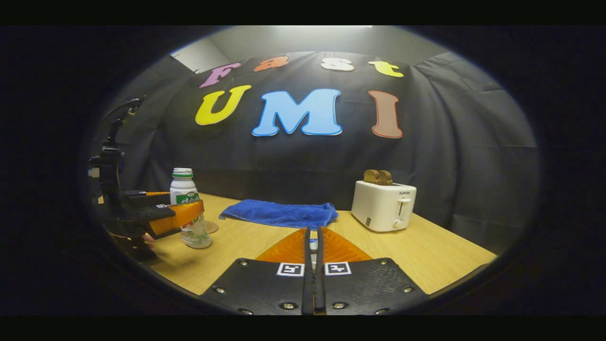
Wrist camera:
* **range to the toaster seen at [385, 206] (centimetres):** 32.9
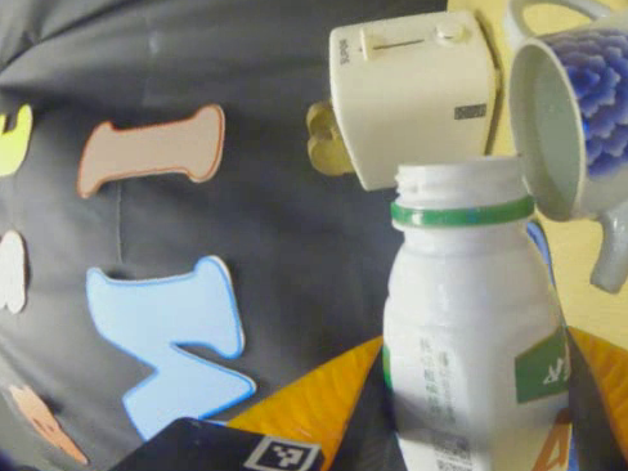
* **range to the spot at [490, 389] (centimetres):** 9.7
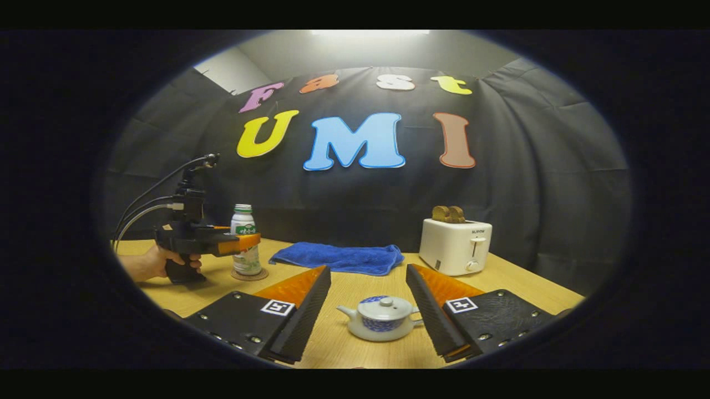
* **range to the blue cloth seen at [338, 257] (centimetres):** 46.6
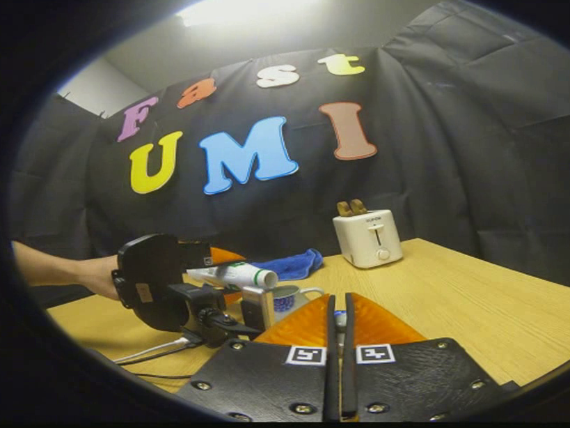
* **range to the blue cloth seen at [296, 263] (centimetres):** 61.7
